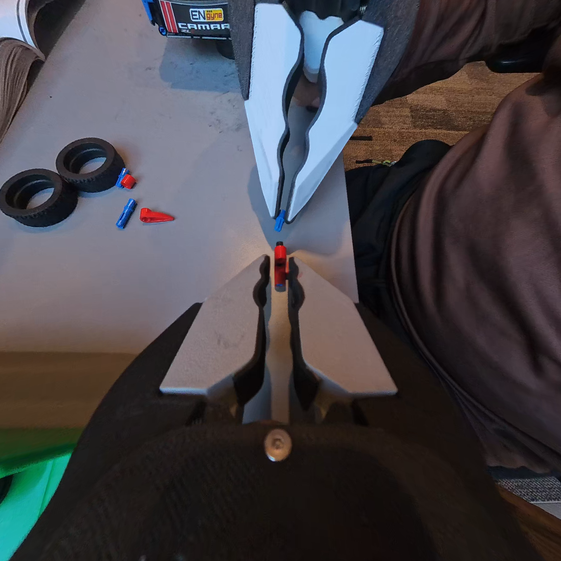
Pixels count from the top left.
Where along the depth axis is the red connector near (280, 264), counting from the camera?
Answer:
Somewhere near 14.8 centimeters.
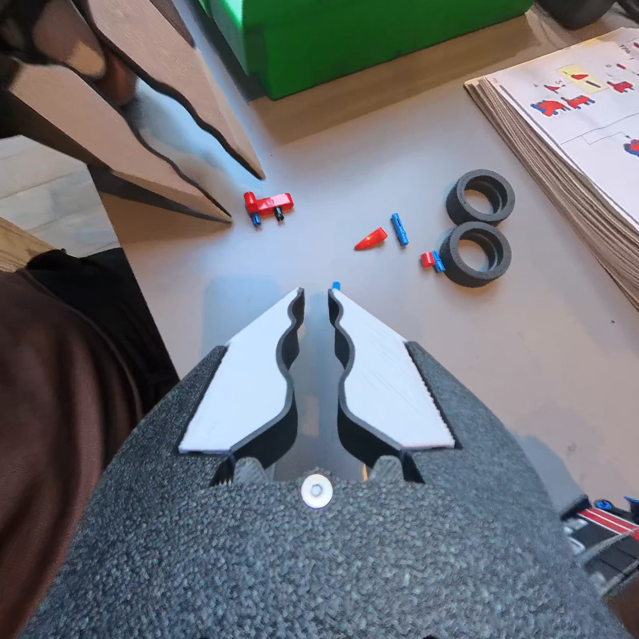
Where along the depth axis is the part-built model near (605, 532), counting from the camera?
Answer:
Somewhere near 11.2 centimeters.
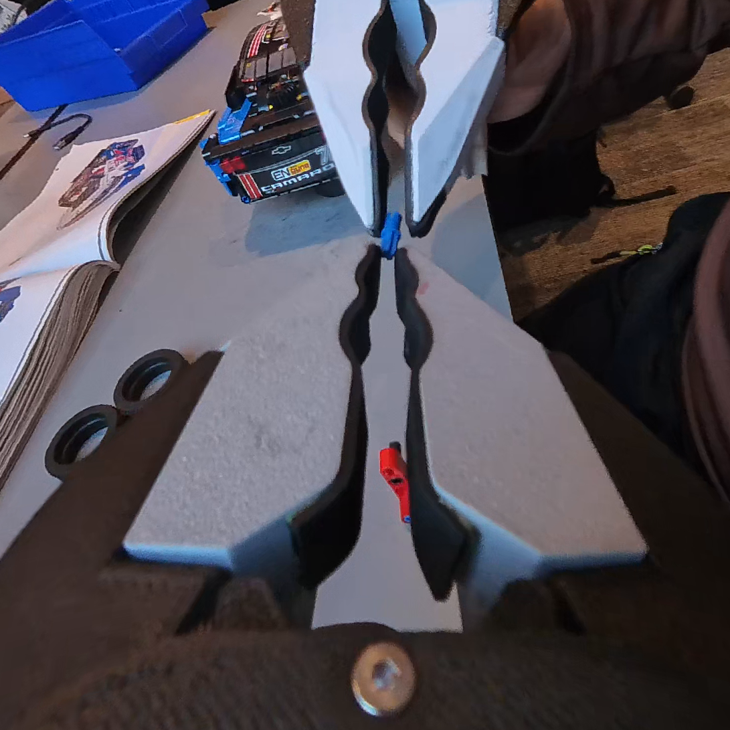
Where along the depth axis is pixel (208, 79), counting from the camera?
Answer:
Somewhere near 65.2 centimeters.
